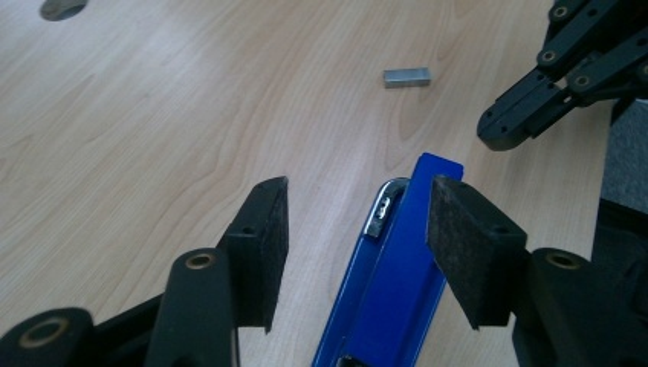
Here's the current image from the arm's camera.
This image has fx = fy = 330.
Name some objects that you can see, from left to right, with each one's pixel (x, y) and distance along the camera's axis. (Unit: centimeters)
1. blue stapler: [390, 291]; 15.6 cm
2. silver staple strip: [414, 77]; 26.2 cm

